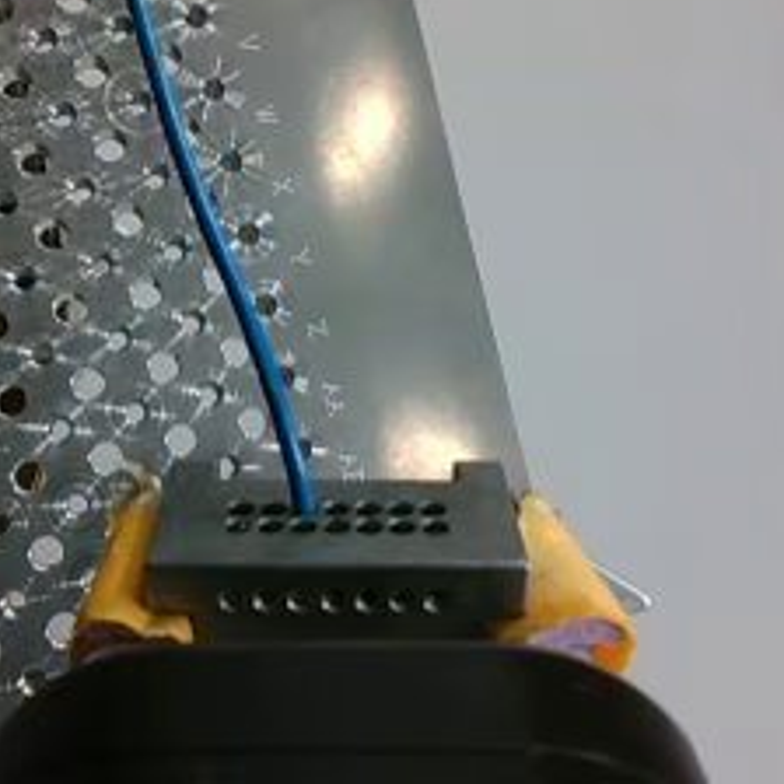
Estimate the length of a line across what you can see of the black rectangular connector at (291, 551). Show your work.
Physical size ≈ 3.9 cm
Edge pixels: (152, 551), (523, 551)
Size in the image = 523 - 152 = 371 px
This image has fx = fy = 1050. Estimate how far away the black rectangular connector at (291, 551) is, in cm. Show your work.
Depth = focal length × physical size / size in the image = 1050 × 3.9 / 371 = 11.0 cm
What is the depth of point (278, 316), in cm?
28.4
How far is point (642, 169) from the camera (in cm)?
32.6
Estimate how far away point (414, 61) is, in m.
0.297
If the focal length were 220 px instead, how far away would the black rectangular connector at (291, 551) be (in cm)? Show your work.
Depth = focal length × physical size / size in the image = 220 × 3.9 / 371 = 2.3 cm
